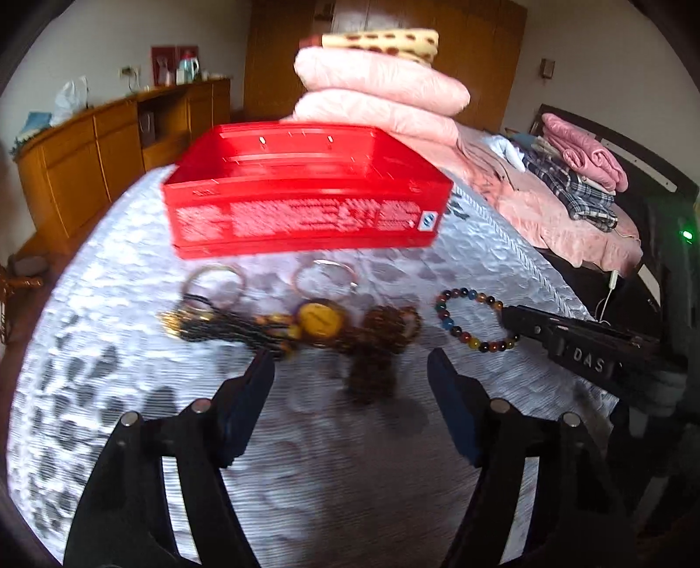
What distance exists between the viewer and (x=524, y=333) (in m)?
0.160

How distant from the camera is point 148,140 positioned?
1259 mm

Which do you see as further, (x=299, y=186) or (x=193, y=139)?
(x=193, y=139)

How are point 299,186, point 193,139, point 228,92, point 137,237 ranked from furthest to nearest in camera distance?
point 228,92
point 193,139
point 137,237
point 299,186

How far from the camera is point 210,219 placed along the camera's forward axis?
17.9 cm

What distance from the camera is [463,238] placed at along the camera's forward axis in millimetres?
282

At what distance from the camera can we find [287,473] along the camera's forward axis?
103 mm

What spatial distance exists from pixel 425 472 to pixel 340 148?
16.29 inches

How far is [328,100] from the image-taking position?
809mm

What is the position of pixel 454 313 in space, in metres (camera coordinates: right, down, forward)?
(0.079, 0.020, 0.196)

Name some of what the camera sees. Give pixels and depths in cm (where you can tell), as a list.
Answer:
- wooden cabinet (100, 152)
- open red tin box (306, 192): 18.7 cm
- gold pendant (321, 322): 16.4 cm

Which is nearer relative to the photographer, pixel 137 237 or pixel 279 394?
pixel 279 394

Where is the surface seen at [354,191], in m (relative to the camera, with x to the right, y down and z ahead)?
(0.002, -0.073, 0.196)

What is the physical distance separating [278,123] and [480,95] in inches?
139.48

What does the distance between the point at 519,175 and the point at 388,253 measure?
0.932m

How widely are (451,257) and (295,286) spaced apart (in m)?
0.153

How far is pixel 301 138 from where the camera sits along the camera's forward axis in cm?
35.3

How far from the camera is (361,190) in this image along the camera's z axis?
7.74 inches
